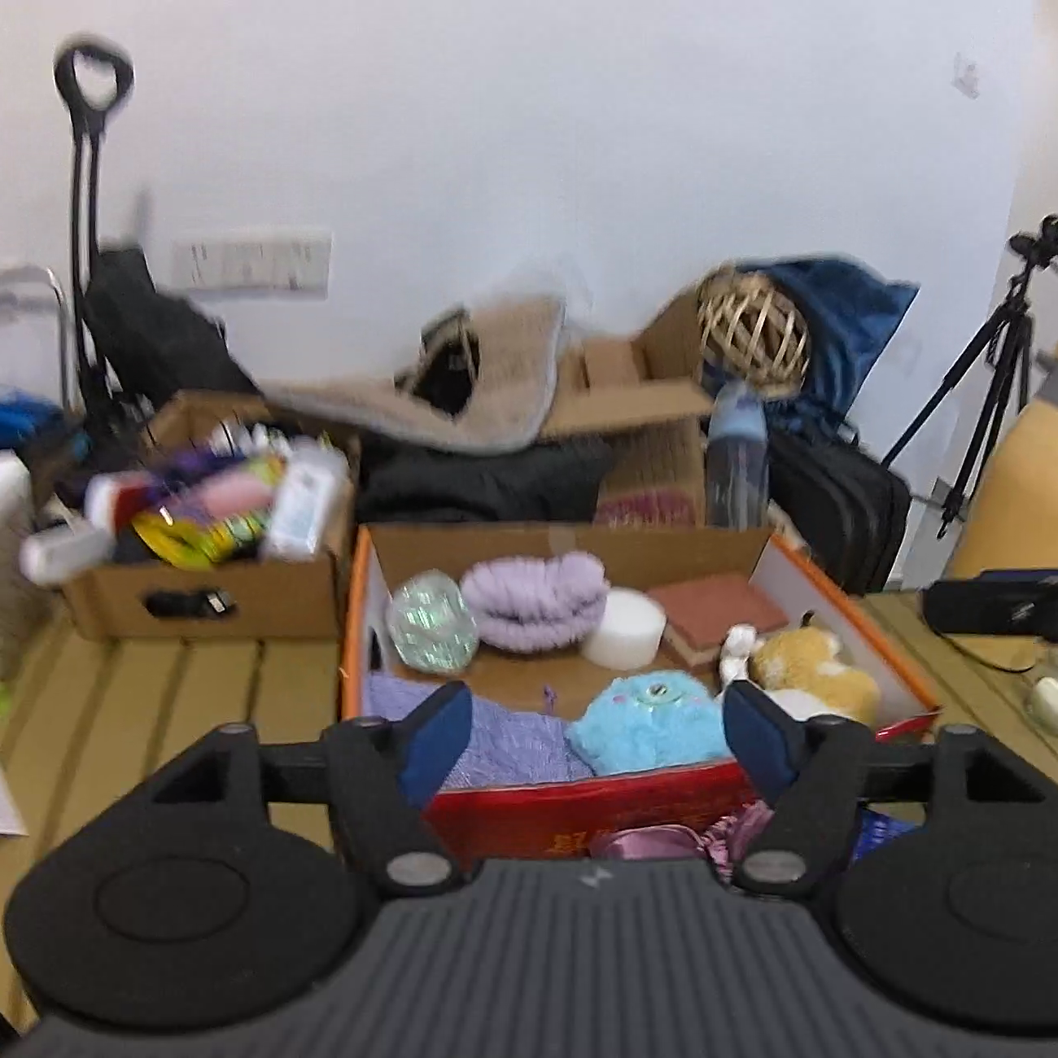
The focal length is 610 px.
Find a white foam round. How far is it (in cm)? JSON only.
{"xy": [625, 627], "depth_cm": 40.9}
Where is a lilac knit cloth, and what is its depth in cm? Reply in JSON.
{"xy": [505, 741], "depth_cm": 31.0}
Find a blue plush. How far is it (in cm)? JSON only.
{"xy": [648, 725], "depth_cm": 31.4}
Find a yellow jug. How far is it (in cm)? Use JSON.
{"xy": [1042, 487], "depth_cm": 42.0}
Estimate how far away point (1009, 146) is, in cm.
93.2
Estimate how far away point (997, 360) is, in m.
0.87
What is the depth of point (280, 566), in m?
0.34
